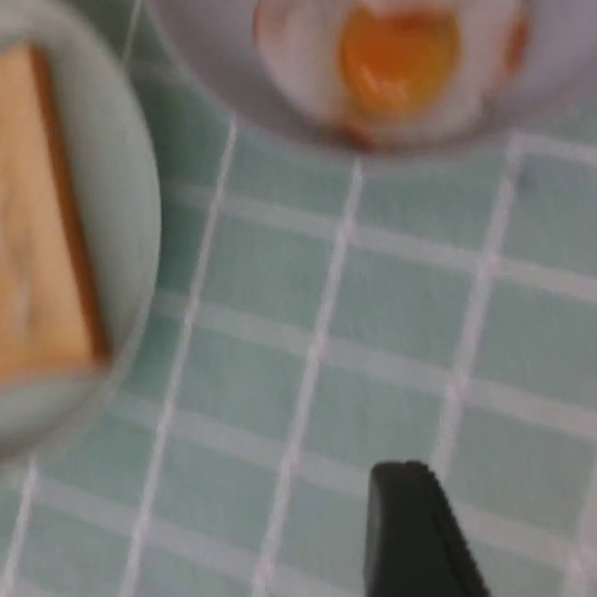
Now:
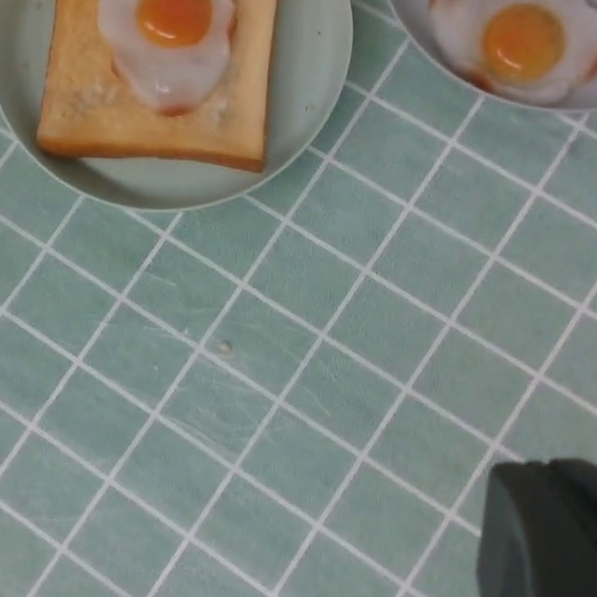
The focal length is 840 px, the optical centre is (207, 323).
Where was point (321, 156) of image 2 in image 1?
[176, 313]
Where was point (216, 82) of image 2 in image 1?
[5, 274]
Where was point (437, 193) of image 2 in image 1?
[349, 309]
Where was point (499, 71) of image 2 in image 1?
[375, 109]
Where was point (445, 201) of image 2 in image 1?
[362, 317]
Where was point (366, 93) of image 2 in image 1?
[207, 200]
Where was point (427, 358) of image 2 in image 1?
hidden
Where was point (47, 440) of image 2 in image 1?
out of view
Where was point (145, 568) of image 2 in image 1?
out of view
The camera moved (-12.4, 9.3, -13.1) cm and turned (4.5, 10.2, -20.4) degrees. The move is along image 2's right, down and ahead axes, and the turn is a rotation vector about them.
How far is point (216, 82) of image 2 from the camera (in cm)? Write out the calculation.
Match in image 1: (5, 274)
Lens distortion: small
With the camera's turn undone = (5, 274) rotated by (-4.5, -10.2, 20.4) degrees = (-137, 240)
Parallax in x = -137 - 216 = -353 px
Pixels from centre = -137 - 207 = -344 px
Depth = (focal length · move right - pixels from centre · move ahead) / parallax = (840 · (-12.4) - (-344) · (-13.1)) / (-353) = (-10416 - 4506.4) / (-353) = -14922.4 / (-353) = 42.3 cm
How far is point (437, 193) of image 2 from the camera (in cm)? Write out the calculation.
Match in image 1: (349, 309)
Lens distortion: small
With the camera's turn undone = (349, 309) rotated by (-4.5, -10.2, 20.4) degrees = (186, 397)
Parallax in x = 186 - 437 = -251 px
Pixels from centre = 186 - 207 = -21 px
Depth = (focal length · move right - pixels from centre · move ahead) / parallax = (840 · (-12.4) - (-21) · (-13.1)) / (-251) = (-10416 - 275.1) / (-251) = -10691.1 / (-251) = 42.6 cm
